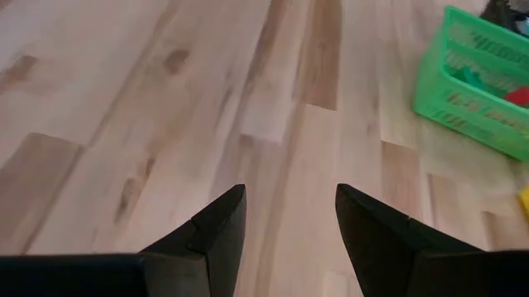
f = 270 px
jaw tip to the green basket at (473,44) distance - 29.4 centimeters.
